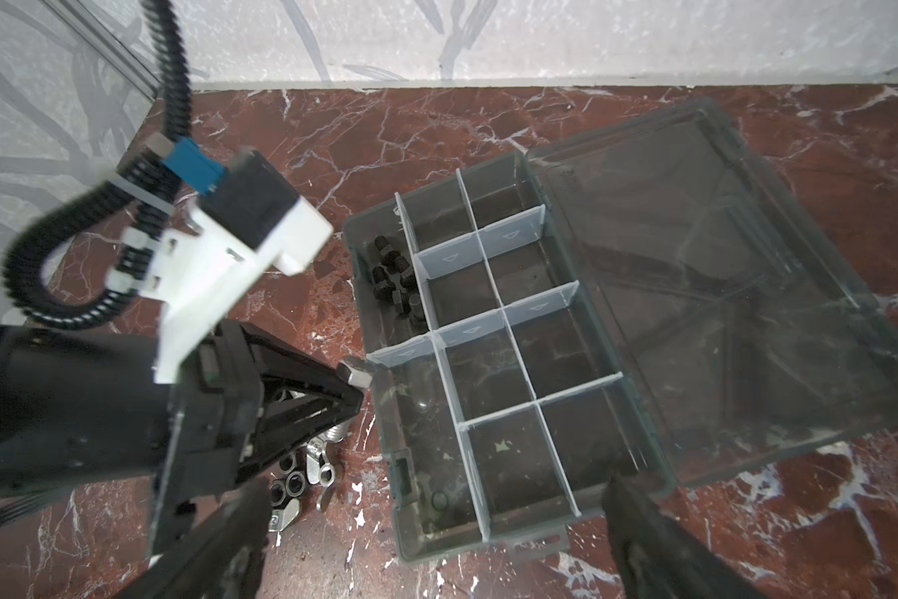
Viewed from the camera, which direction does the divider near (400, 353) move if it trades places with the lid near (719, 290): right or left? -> Right
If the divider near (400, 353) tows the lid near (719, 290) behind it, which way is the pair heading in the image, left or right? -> Left
